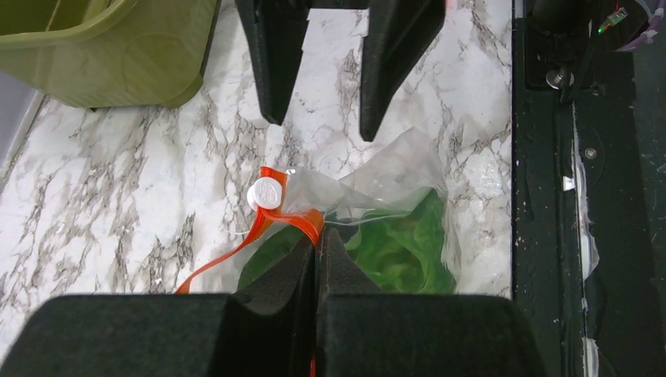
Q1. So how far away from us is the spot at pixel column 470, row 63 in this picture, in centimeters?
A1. 43.5 centimeters.

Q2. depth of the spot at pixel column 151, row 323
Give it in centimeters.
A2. 3.2 centimeters.

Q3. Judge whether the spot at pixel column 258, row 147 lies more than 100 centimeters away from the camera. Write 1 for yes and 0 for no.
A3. 0

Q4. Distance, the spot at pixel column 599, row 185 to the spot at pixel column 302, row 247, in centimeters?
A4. 37.6 centimeters.

